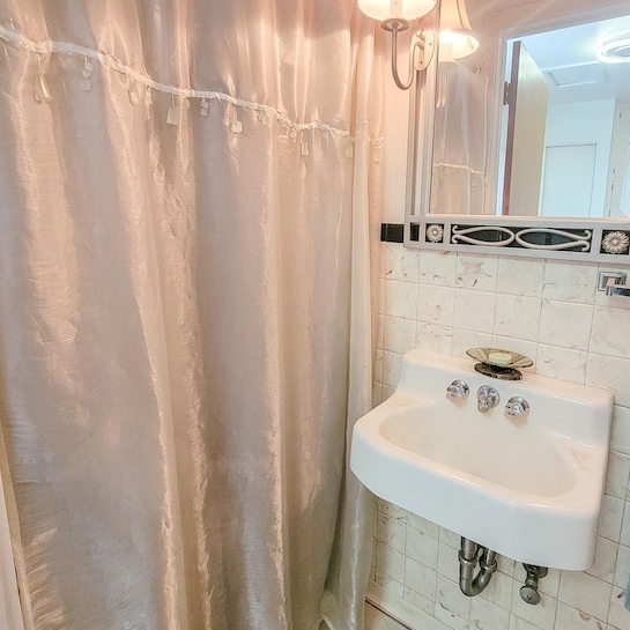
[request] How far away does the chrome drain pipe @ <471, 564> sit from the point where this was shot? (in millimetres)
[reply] Approximately 974 mm
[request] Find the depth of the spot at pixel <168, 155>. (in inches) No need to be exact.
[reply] Approximately 30 in
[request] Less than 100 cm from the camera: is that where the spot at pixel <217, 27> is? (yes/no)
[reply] Yes
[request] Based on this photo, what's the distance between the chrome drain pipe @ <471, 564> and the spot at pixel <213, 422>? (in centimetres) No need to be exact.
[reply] Approximately 60 cm
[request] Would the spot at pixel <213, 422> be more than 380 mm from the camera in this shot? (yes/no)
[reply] Yes
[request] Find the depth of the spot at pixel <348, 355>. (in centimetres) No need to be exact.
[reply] Approximately 113 cm
